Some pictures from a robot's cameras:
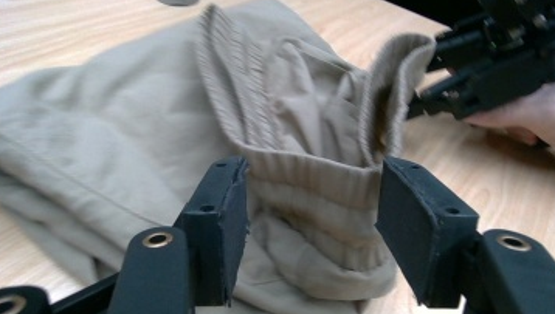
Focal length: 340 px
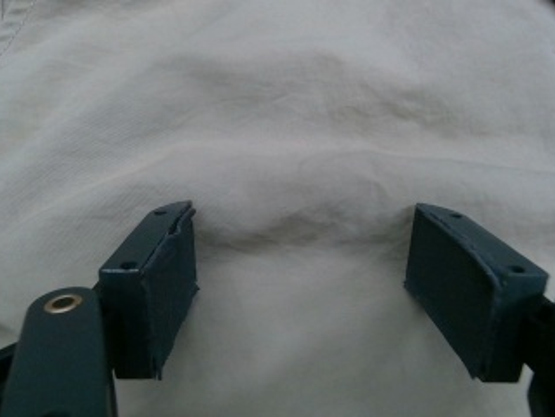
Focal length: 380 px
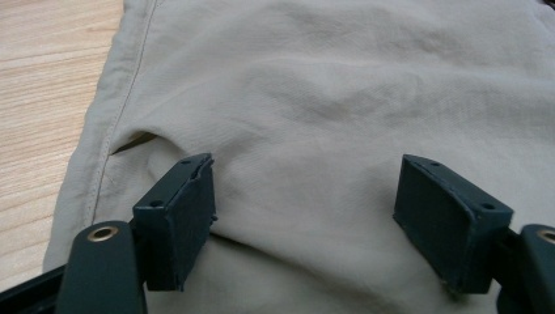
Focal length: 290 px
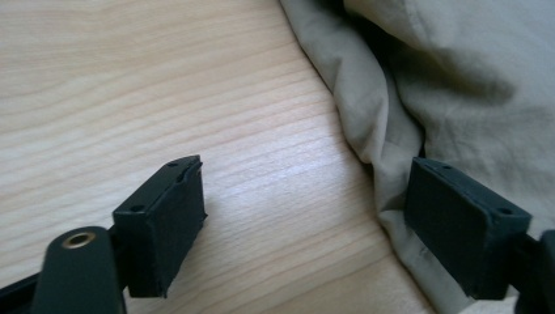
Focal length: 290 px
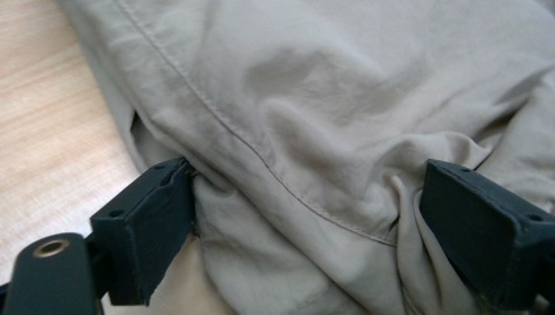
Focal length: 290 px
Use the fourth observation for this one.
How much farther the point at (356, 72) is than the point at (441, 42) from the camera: 2.5 centimetres.
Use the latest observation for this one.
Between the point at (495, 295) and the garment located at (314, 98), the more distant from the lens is the garment located at (314, 98).
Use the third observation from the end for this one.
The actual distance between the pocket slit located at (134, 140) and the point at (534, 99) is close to 16.1 centimetres.
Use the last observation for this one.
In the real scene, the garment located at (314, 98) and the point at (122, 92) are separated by 7.1 centimetres, point to point.
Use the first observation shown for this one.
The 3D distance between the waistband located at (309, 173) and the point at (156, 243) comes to 7.8 centimetres.
